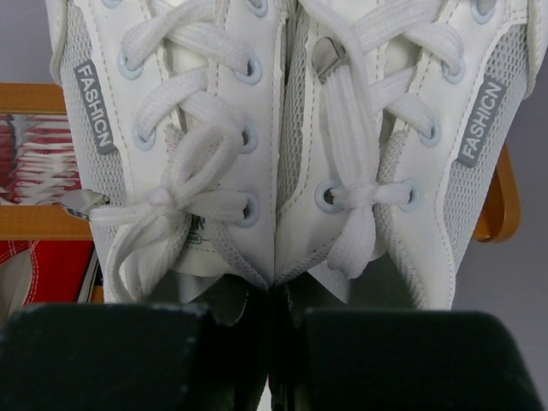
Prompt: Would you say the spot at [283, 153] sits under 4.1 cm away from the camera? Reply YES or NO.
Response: NO.

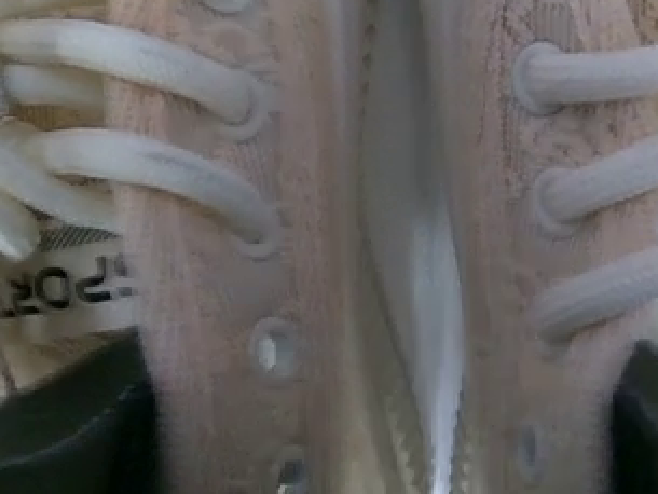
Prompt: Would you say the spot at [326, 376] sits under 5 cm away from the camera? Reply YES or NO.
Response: NO.

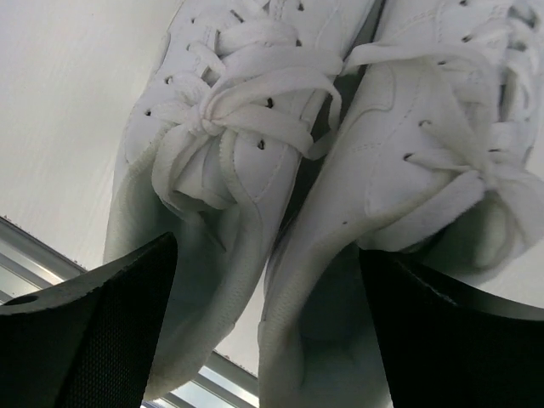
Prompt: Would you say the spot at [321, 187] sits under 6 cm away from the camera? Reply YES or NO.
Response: NO.

